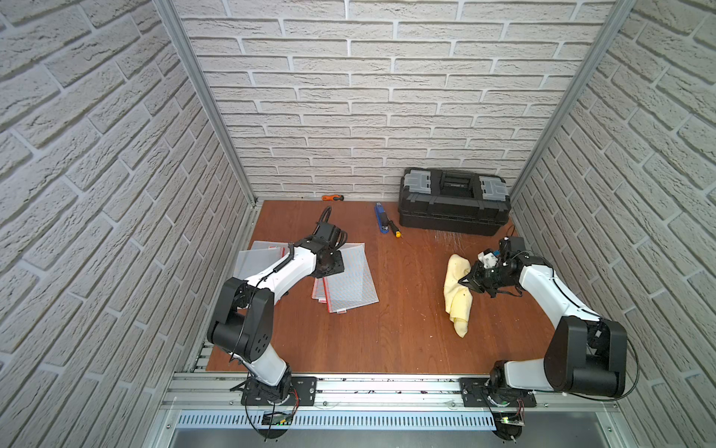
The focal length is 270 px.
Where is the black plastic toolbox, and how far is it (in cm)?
(468, 205), 98.7 cm
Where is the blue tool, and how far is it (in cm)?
(383, 223), 109.1 cm
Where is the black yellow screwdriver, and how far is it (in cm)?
(397, 233), 108.5 cm
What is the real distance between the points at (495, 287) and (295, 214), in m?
0.825
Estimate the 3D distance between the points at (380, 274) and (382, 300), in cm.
10.4
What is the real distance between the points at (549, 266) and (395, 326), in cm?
47.6
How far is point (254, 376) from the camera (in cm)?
58.7
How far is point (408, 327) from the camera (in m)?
0.874
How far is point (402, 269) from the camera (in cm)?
101.2
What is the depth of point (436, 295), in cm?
94.9
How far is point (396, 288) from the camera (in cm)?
95.8
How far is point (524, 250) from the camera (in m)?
0.709
